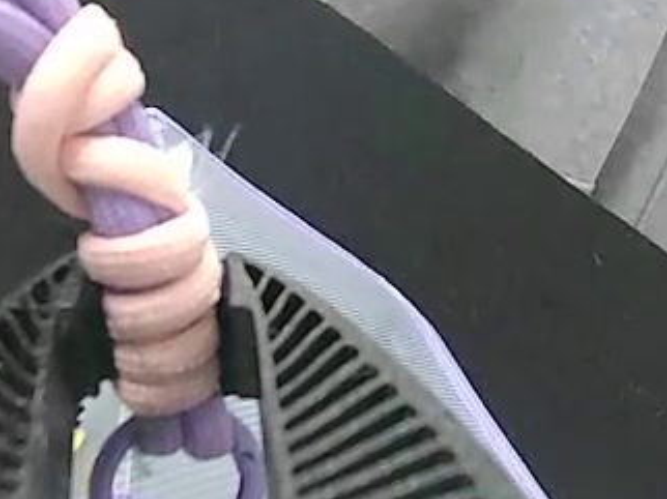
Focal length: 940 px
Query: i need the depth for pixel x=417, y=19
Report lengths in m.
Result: Depth: 0.674 m.
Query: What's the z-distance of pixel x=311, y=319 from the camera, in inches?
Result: About 4.5 in.
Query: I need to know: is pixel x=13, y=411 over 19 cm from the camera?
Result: no
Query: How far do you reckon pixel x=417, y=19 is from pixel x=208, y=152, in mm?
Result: Looks like 344 mm.
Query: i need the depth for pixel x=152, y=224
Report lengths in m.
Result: It's roughly 0.110 m from the lens.
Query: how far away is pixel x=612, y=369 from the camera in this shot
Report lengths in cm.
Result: About 38.7 cm.
